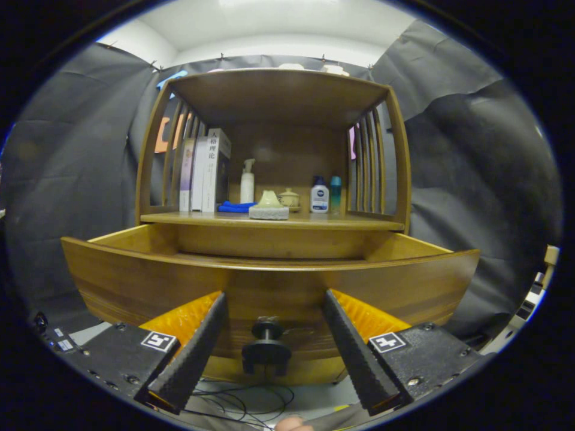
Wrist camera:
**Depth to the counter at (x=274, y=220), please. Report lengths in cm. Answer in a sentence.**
The counter at (x=274, y=220) has a depth from the camera of 33.5 centimetres.

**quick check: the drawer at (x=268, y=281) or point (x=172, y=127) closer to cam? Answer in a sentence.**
Out of the drawer at (x=268, y=281) and point (x=172, y=127), closest to the camera is the drawer at (x=268, y=281).

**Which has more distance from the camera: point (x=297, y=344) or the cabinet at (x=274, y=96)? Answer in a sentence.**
Of the pair the cabinet at (x=274, y=96) and point (x=297, y=344), the one farther out is the cabinet at (x=274, y=96).

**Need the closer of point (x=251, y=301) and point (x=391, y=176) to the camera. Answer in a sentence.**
For point (x=251, y=301) versus point (x=391, y=176), closer to the camera is point (x=251, y=301).

